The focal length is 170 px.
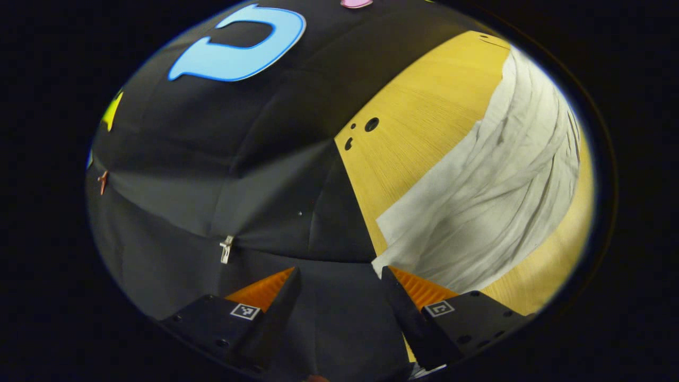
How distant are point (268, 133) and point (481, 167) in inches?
19.57

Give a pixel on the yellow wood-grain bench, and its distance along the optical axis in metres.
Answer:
[419, 133], 0.287 metres

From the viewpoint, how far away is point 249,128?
0.370 meters

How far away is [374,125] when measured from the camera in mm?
415

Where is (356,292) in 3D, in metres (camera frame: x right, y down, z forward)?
(0.054, 0.364, 0.488)

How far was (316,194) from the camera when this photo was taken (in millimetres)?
610

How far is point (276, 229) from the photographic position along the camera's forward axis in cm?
52.1

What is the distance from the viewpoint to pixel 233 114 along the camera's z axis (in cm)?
31.4

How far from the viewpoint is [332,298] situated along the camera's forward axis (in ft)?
1.498

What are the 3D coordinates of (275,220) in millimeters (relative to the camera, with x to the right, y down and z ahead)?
(-216, 86, 526)

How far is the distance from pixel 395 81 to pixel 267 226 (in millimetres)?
689

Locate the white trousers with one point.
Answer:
[493,196]

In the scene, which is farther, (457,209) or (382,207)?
(382,207)

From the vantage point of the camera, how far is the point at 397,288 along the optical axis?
0.324 feet

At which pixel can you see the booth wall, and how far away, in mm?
[212,159], 376 mm

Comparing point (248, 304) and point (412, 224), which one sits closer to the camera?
point (248, 304)

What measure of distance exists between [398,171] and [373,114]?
269 mm

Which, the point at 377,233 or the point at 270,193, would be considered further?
the point at 270,193

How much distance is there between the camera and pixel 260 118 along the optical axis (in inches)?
14.27

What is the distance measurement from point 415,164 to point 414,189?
0.178 ft
